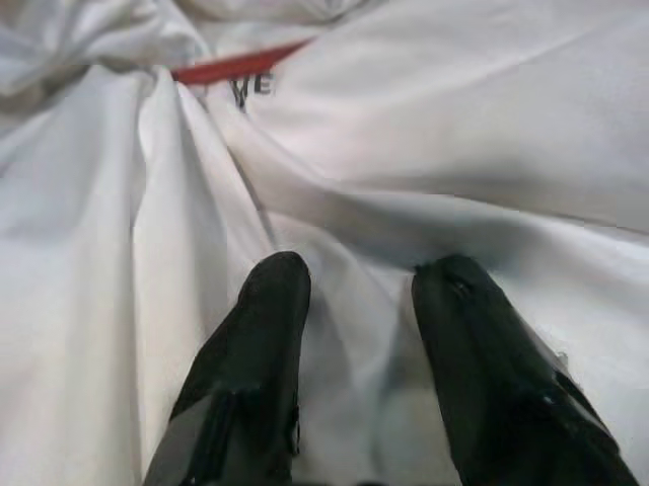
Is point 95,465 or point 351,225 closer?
point 95,465

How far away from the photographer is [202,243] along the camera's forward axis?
0.108m

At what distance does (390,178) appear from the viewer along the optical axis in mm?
107

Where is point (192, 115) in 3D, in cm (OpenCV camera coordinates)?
(-4.4, -4.1, 13.2)

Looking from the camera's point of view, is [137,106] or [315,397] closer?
[315,397]

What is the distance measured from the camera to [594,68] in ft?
0.287

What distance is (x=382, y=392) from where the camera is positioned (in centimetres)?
9.1

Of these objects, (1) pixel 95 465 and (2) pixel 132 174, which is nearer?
(1) pixel 95 465

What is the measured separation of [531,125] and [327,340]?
68 millimetres

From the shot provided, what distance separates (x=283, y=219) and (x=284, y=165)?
16 mm

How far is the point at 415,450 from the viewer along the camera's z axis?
8.5cm

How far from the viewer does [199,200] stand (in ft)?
0.385

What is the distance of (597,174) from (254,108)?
0.104 metres

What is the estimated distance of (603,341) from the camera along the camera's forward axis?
92mm

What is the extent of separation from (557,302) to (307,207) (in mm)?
67

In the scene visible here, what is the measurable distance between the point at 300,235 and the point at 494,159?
5.4 centimetres

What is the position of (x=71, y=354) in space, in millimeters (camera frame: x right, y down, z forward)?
(-53, 23, 85)

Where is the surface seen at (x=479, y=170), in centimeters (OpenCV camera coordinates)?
(3.6, -1.7, 9.7)

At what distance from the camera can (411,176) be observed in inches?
4.12

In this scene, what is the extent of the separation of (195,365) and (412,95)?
0.086 metres

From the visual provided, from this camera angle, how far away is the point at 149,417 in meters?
0.075
